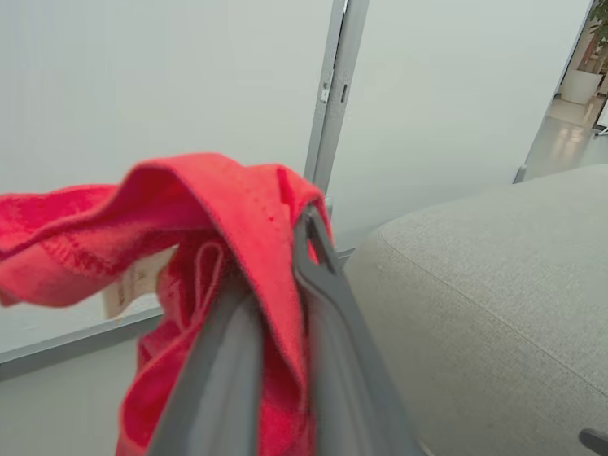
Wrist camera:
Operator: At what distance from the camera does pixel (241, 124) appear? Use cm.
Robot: 66.8 cm
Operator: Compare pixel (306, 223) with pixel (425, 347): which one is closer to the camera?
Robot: Pixel (306, 223)
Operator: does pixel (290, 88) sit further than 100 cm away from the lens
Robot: No
